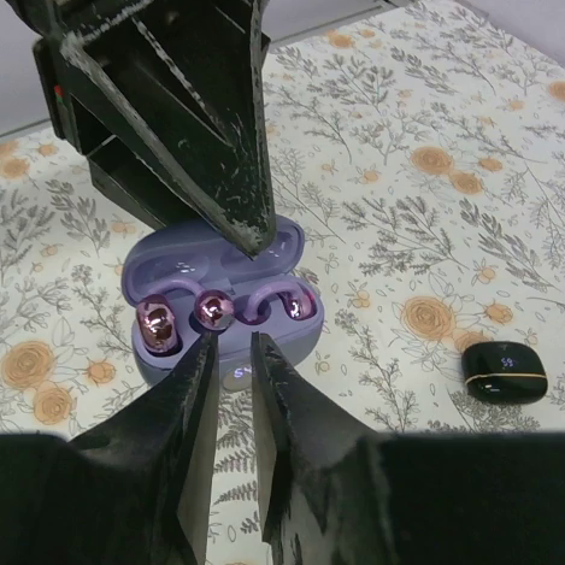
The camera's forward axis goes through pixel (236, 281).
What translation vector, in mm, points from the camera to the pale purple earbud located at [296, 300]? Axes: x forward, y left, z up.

170, -20, -6

